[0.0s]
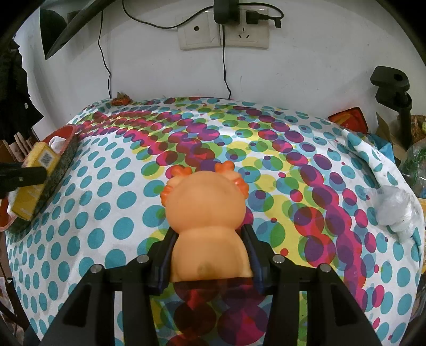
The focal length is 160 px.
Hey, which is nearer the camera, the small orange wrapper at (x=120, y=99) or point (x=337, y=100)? point (x=337, y=100)
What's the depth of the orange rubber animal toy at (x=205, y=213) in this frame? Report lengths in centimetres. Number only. 8.9
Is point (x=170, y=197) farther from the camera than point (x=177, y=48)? no
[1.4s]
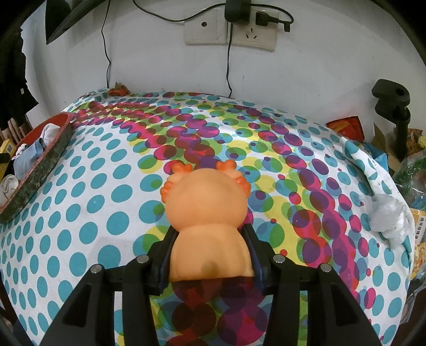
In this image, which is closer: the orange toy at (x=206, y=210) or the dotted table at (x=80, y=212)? orange toy
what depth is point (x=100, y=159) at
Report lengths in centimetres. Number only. 18.8
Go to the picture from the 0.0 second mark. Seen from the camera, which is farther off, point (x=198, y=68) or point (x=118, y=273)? point (x=198, y=68)
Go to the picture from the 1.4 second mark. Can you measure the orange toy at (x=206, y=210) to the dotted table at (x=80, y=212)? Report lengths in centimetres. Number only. 14.8
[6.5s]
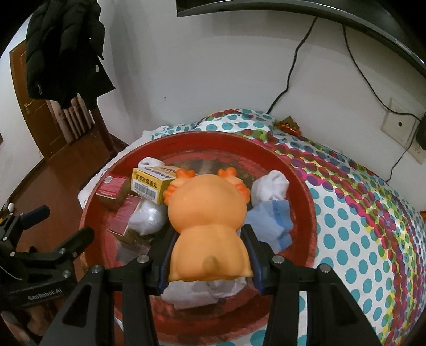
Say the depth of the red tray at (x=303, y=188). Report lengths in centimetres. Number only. 20.0
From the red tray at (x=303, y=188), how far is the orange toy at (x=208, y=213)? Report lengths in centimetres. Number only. 17.2
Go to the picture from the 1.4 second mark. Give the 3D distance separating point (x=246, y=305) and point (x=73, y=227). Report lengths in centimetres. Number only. 17.6
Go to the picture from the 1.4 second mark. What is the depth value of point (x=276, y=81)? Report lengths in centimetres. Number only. 23.7
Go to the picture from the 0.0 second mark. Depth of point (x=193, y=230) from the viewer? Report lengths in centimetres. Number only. 8.7
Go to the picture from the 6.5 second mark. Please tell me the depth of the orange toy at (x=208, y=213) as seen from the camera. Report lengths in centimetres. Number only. 8.9
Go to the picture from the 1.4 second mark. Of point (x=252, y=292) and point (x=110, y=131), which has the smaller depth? point (x=252, y=292)
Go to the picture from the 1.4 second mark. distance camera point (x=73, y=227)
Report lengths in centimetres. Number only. 12.3
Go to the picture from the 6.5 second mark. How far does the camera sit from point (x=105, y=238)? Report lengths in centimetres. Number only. 19.8
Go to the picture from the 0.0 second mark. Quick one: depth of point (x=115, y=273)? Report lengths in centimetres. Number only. 6.5
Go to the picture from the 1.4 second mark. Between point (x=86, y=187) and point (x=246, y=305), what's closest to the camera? point (x=246, y=305)
